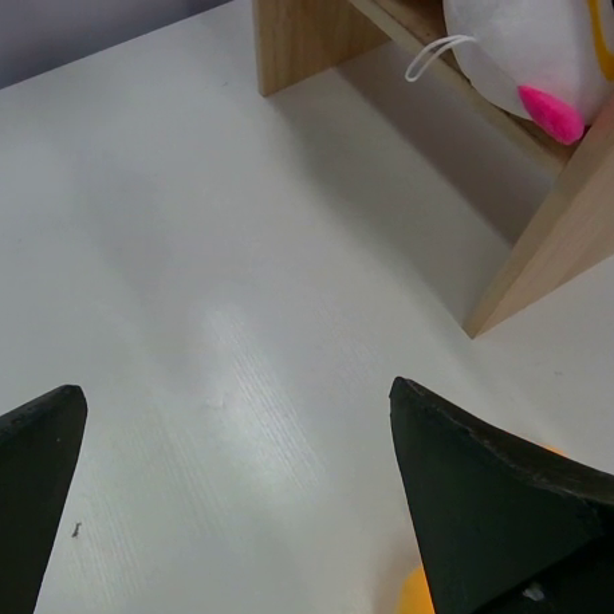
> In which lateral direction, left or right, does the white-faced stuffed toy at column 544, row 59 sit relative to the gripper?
right
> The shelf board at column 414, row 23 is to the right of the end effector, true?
yes
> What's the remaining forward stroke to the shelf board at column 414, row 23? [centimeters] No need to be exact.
about 31 cm
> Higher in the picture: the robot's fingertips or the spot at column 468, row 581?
the robot's fingertips
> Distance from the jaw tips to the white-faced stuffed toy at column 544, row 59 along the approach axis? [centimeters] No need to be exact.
about 19 cm
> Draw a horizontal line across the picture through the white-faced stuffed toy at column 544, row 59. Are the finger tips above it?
no
